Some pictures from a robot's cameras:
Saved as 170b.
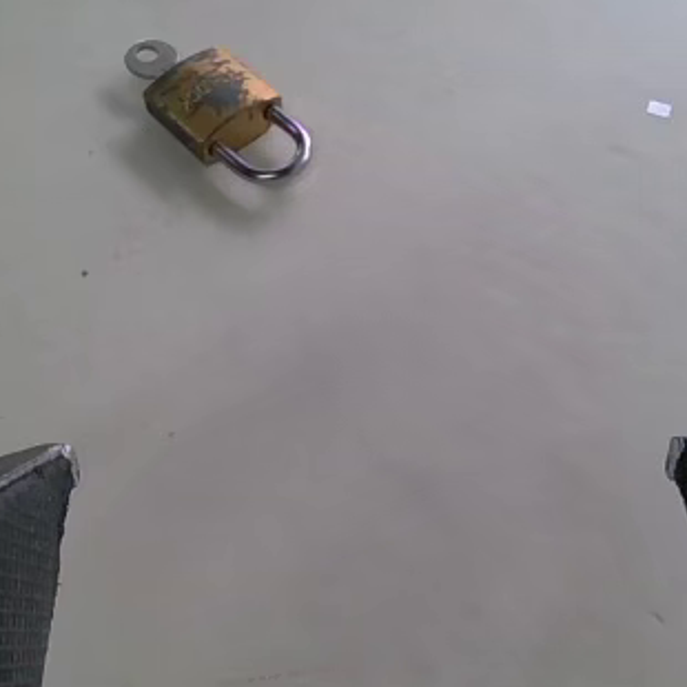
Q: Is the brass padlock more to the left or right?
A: Left
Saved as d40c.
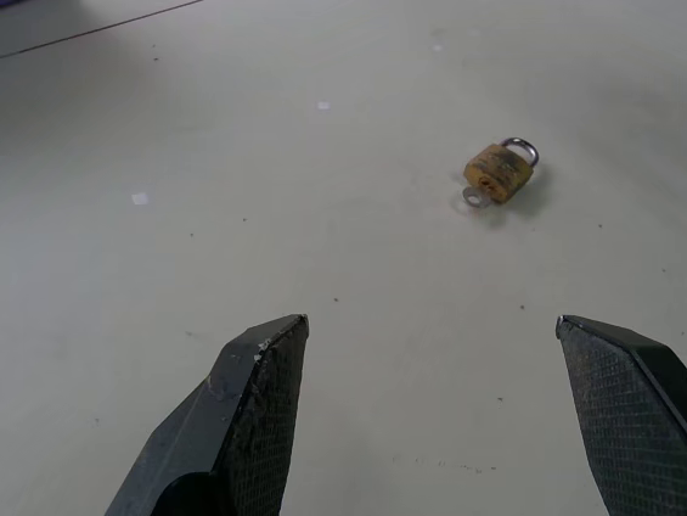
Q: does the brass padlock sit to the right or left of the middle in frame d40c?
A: Right
